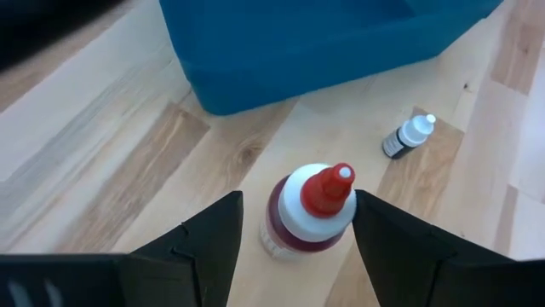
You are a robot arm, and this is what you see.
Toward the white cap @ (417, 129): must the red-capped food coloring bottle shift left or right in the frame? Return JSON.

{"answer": "right"}

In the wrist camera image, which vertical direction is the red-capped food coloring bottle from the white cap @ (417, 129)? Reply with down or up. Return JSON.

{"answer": "down"}

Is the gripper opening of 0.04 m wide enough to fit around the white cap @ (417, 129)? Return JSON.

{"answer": true}

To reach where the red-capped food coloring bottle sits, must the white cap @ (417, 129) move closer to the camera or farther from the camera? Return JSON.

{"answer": "closer"}

